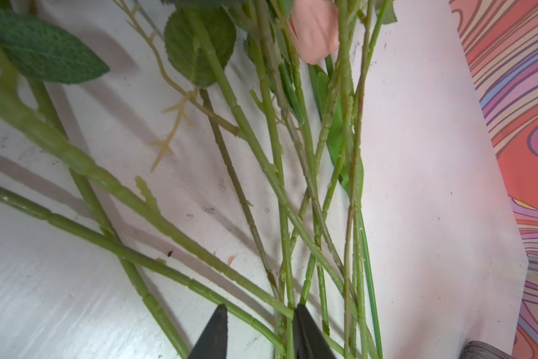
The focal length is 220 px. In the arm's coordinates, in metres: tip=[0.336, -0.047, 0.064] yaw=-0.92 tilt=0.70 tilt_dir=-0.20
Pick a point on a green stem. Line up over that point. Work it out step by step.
Green stem: at (166, 272)
Where the gripper would land: (212, 277)
Offset right in the image: about -0.028 m
Offset up in the image: about 0.008 m
Image right, in the arm's axes = (cos(yaw), sin(yaw)) = (cos(-0.92), sin(-0.92)) = (0.606, -0.796)
Image up, in the arm's axes = (-sin(yaw), cos(yaw)) = (0.796, 0.606)
Move = offset right * image right + offset up * image up = -0.028 * (0.606, -0.796) + 0.008 * (0.796, 0.606) = (-0.011, 0.027) m
Target = tip + move = (0.336, -0.047) + (-0.011, 0.027) = (0.325, -0.020) m
Distance to move = sqrt((-0.011)^2 + 0.027^2) = 0.029 m
Lined up before the move (within 0.02 m)? 0.029 >= 0.02, so no
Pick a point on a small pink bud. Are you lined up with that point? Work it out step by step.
Small pink bud: at (314, 11)
Where the gripper would land: (212, 277)
Offset right in the image: about 0.054 m
Offset up in the image: about 0.154 m
Image right, in the arm's axes = (cos(yaw), sin(yaw)) = (cos(-0.92), sin(-0.92)) = (0.606, -0.796)
Image up, in the arm's axes = (-sin(yaw), cos(yaw)) = (0.796, 0.606)
Move = offset right * image right + offset up * image up = 0.054 * (0.606, -0.796) + 0.154 * (0.796, 0.606) = (0.155, 0.050) m
Target = tip + move = (0.336, -0.047) + (0.155, 0.050) = (0.491, 0.003) m
Distance to move = sqrt(0.155^2 + 0.050^2) = 0.163 m
Lined up (within 0.02 m)? 0.163 >= 0.02, so no
